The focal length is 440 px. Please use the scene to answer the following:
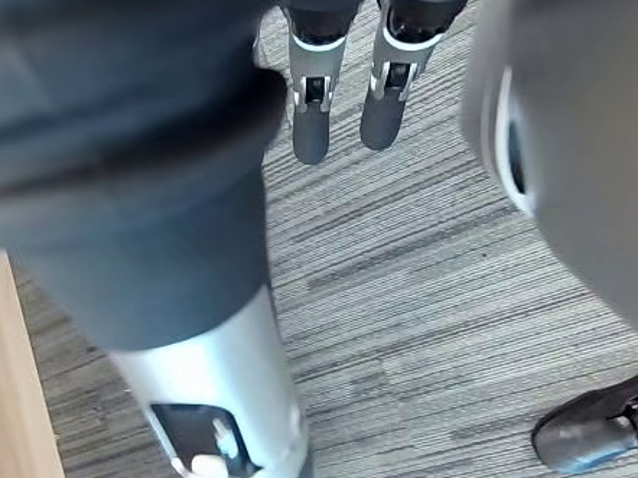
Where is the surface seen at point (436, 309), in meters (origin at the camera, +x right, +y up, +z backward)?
(0.152, -0.093, -0.601)

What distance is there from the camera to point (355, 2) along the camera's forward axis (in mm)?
69

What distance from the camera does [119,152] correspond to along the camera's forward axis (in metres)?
0.040

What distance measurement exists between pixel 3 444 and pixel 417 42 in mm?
894

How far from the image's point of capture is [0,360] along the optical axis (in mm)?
699

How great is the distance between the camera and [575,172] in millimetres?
119

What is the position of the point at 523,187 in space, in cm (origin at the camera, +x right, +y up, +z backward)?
(6.2, 1.6, -14.7)

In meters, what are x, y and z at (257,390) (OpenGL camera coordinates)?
(-0.009, -0.022, -0.063)

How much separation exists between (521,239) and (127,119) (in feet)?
1.988

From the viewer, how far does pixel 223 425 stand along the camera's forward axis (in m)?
0.062

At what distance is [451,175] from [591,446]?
1.152 ft

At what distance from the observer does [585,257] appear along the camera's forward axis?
12.8 cm

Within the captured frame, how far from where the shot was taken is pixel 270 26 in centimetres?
66.8

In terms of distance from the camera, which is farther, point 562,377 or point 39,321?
point 39,321

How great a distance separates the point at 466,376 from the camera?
0.588 meters

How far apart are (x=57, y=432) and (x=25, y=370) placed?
0.127 m

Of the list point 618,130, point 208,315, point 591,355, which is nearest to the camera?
point 208,315

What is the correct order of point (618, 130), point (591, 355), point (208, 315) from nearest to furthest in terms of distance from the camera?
point (208, 315) < point (618, 130) < point (591, 355)

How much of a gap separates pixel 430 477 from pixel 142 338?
2.082 ft

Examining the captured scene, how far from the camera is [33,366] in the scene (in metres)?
0.743

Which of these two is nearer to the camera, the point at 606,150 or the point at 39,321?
the point at 606,150

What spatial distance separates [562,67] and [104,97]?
0.111 m

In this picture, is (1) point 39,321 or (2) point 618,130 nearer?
(2) point 618,130
